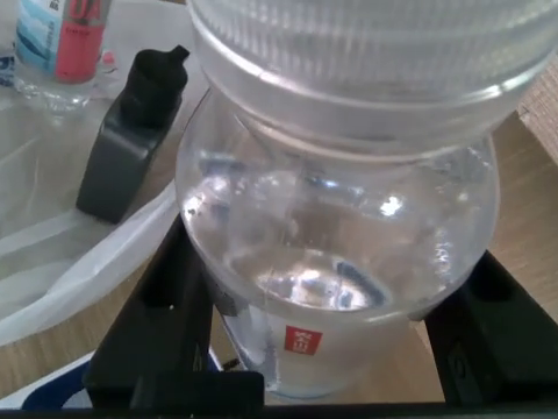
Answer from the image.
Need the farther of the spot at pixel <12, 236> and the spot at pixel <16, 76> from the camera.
spot at pixel <16, 76>
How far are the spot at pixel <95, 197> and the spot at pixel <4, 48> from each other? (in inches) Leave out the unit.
5.5
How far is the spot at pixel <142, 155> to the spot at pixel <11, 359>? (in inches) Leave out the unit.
5.6
